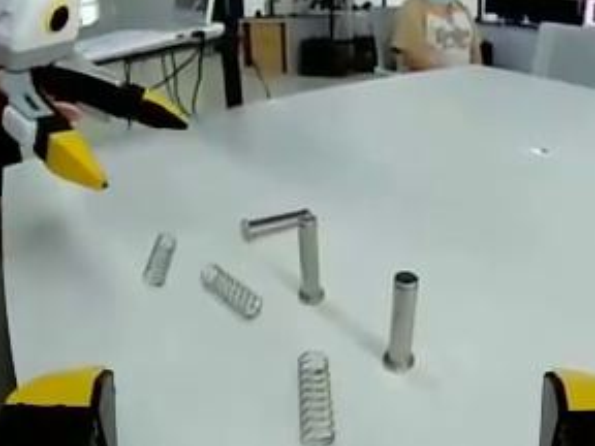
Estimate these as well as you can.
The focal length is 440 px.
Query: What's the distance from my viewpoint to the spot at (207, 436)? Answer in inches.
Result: 7.4 inches.
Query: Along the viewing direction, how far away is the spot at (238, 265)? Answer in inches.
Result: 12.7 inches.
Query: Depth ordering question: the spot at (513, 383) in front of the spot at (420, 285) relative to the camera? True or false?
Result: True.
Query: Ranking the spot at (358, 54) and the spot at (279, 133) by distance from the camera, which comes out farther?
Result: The spot at (358, 54).
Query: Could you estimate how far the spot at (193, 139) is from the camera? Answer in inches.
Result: 24.3 inches.
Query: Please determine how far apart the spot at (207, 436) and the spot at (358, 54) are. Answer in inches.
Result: 199.7 inches.
